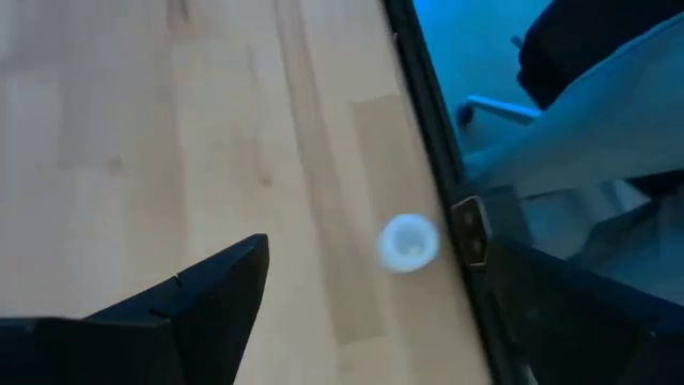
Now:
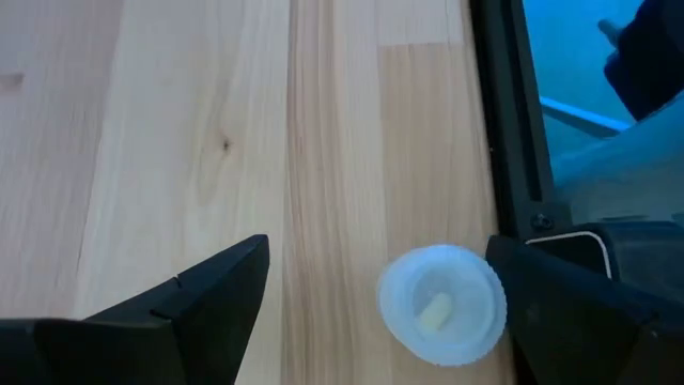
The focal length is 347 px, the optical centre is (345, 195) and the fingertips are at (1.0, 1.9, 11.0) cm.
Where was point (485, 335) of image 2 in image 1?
[432, 251]
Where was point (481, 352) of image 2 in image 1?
[429, 257]
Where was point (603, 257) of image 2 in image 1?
[480, 207]
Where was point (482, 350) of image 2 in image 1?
[430, 257]
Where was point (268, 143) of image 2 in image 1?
[292, 176]
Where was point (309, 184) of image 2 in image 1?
[322, 197]
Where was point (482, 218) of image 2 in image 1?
[428, 197]
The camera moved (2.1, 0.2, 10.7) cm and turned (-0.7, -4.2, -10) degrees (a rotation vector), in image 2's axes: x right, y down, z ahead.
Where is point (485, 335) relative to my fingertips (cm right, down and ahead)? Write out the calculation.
Same point in image 1: (432, 251)
Lens distortion: small
Without the rotation = (432, 251) rotated by (0.7, 4.2, 10) degrees = (448, 265)
Disparity in y = 265 - 335 = -70 px
Pixels from centre = 265 - 195 = 70 px
Depth = (focal length * move down - pixels from centre * move ahead) / disparity = (347 * 0.2 - 70 * 10.7) / (-70) = (69.4 - 749) / (-70) = -679.6 / (-70) = 9.7 cm
Right of the camera = (x - centre x) * depth / focal length = (485 - 345) * 9.7 / 347 = 3.9 cm
Down from the camera = (y - centre y) * depth / focal length = (335 - 195) * 9.7 / 347 = 3.9 cm
From the fingertips = (right, down, depth) - fingertips = (3.9, 3.9, 9.7) - (1.0, 1.9, 11.0) = (2.9, 2.0, -1.3) cm
Is that point where the fingertips would close? maybe
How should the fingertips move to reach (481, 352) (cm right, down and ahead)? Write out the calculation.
Same point in image 1: (429, 257)
Lens distortion: small
Without the rotation = (429, 257) rotated by (0.7, 4.2, 10) degrees = (444, 270)
Disparity in y = 270 - 352 = -82 px
Pixels from centre = 270 - 195 = 75 px
Depth = (focal length * move down - pixels from centre * move ahead) / disparity = (347 * 0.2 - 75 * 10.7) / (-82) = (69.4 - 802.5) / (-82) = -733.1 / (-82) = 8.9 cm
Right of the camera = (x - centre x) * depth / focal length = (481 - 345) * 8.9 / 347 = 3.5 cm
Down from the camera = (y - centre y) * depth / focal length = (352 - 195) * 8.9 / 347 = 4.0 cm
From the fingertips = (right, down, depth) - fingertips = (3.5, 4.0, 8.9) - (1.0, 1.9, 11.0) = (2.5, 2.1, -2.1) cm
Is that point where the fingertips would close? maybe
